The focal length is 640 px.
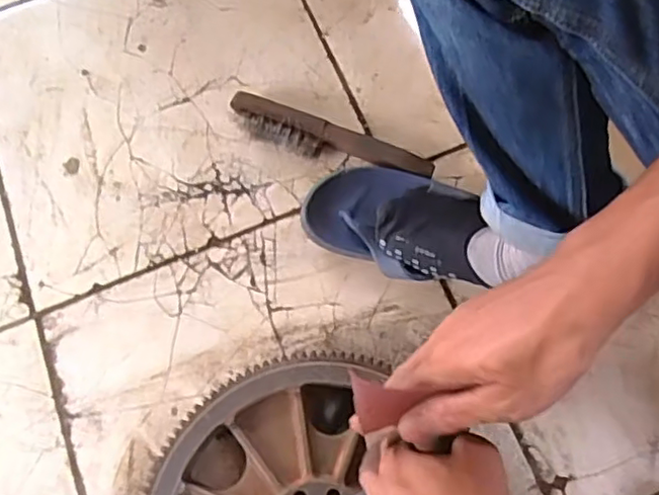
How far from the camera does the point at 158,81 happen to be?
76.4 cm

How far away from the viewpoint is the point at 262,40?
0.763 m

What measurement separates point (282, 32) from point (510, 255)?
0.403m

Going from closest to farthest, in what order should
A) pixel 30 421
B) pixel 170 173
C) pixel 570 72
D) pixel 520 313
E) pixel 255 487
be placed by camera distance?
pixel 520 313, pixel 570 72, pixel 255 487, pixel 30 421, pixel 170 173

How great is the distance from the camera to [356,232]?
656 mm

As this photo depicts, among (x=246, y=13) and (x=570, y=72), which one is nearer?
(x=570, y=72)

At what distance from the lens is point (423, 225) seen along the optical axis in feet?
2.037

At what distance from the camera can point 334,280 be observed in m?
0.675

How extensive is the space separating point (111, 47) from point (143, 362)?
0.385 m

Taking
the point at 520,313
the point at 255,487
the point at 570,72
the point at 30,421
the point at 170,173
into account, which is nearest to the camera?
the point at 520,313

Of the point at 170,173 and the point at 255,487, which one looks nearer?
the point at 255,487

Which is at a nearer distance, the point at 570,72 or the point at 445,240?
the point at 570,72

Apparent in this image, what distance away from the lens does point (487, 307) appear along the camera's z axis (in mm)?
336

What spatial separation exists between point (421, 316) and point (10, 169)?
0.486 meters

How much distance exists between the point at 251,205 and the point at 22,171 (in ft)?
0.858

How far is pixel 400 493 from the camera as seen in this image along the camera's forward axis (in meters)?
0.361

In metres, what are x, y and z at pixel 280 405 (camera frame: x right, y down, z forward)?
(-0.044, 0.147, 0.602)

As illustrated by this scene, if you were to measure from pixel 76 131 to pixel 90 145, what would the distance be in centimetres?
2.6

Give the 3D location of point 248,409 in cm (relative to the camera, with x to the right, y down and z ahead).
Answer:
(-7.4, 15.0, 60.3)

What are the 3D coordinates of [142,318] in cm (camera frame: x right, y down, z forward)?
(-19.4, 7.3, 68.0)

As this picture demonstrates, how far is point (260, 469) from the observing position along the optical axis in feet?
1.938

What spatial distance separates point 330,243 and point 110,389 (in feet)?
0.866

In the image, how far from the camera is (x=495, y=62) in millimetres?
369
